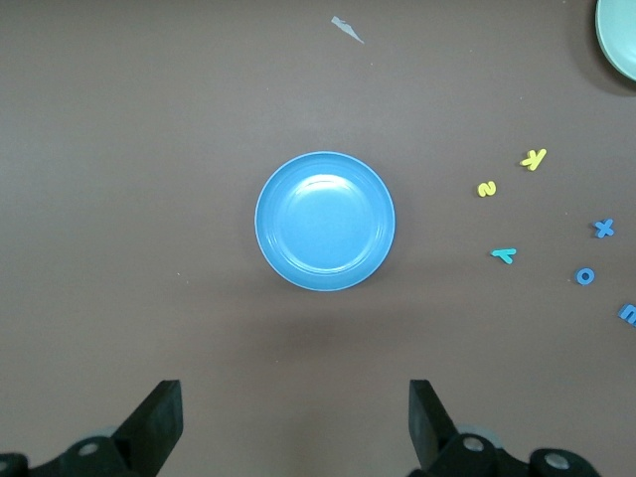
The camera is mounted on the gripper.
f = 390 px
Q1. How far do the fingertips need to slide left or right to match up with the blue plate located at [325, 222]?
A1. Best guess: 16 mm to the right.

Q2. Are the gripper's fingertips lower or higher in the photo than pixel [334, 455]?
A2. The gripper's fingertips are higher in the photo.

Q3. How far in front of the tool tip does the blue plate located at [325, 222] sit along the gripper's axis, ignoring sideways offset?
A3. Approx. 403 mm.

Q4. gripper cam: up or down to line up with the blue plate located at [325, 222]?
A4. The gripper should go up.

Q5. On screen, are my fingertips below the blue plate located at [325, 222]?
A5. Yes.

